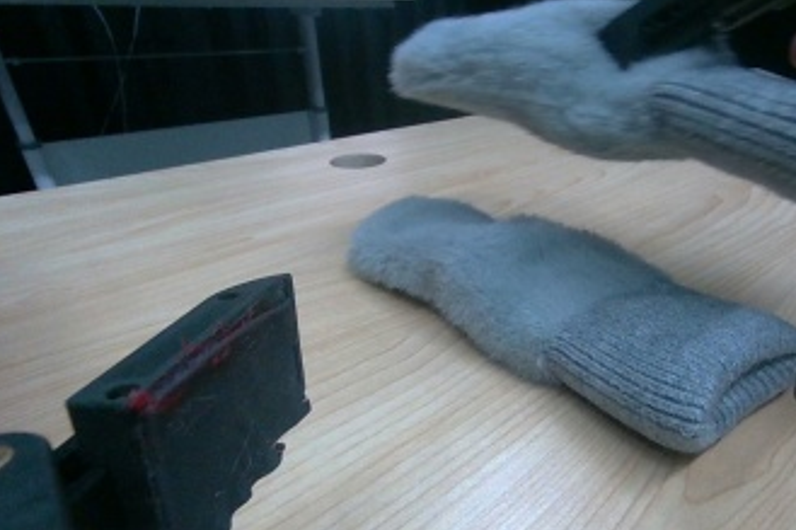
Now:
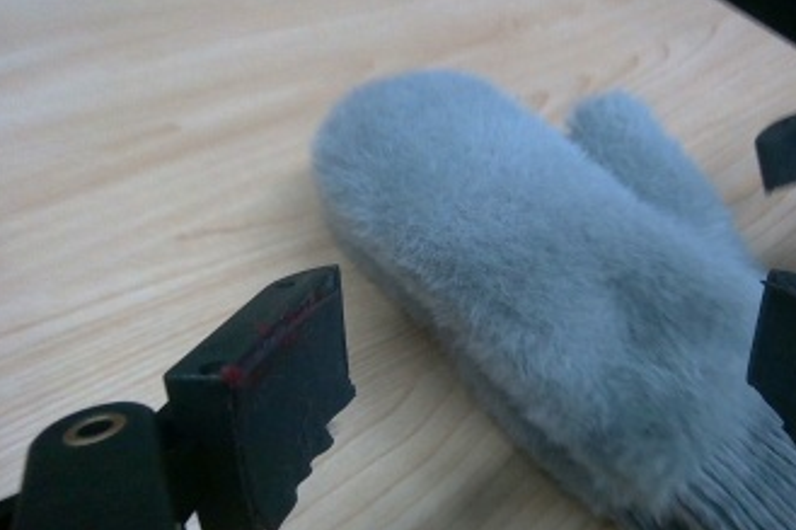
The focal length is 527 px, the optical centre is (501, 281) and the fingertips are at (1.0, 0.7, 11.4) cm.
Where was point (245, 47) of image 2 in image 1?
[299, 201]
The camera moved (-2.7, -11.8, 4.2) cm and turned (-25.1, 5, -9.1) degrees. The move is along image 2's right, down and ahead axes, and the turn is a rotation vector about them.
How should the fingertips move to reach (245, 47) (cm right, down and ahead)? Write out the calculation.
Same point in image 1: (299, 201)
Lens distortion: small
Corrected for the turn = (299, 201) rotated by (25.1, -5, 9.1) degrees = (235, -128)
Disparity in y = -128 − 47 = -175 px
Pixels from centre = -128 − 281 = -409 px
Depth = (focal length × move down − pixels from centre × move ahead) ÷ disparity = (527 × (-11.8) − (-409) × 4.2) ÷ (-175) = (-6218.6 − (-1717.8)) ÷ (-175) = -4500.8 ÷ (-175) = 25.7 cm
Right of the camera = (x − centre x) × depth ÷ focal length = (245 − 501) × 25.7 ÷ 527 = -12.5 cm
Down from the camera = (y − centre y) × depth ÷ focal length = (47 − 281) × 25.7 ÷ 527 = -11.4 cm
Offset = (right, down, depth) − fingertips = (-12.5, -11.4, 25.7) − (1.0, 0.7, 11.4) = (-13.5, -12.1, 14.3) cm
Would closing now pinch that exact spot? no
